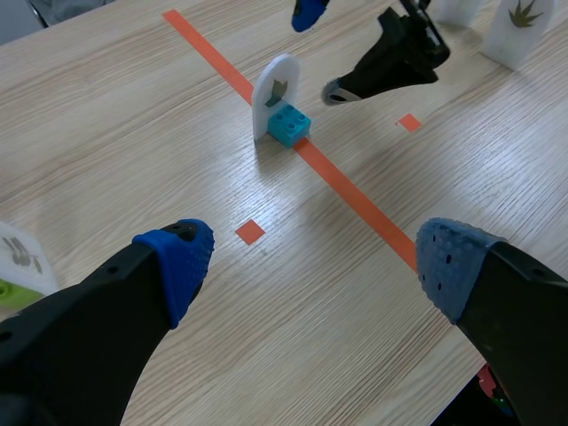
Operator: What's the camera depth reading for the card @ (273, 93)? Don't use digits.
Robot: thirty-three centimetres
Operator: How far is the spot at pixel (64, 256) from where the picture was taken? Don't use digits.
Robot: thirty-one centimetres
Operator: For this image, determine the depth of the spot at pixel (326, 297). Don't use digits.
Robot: twenty-nine centimetres
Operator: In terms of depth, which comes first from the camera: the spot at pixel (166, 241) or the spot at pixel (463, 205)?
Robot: the spot at pixel (166, 241)
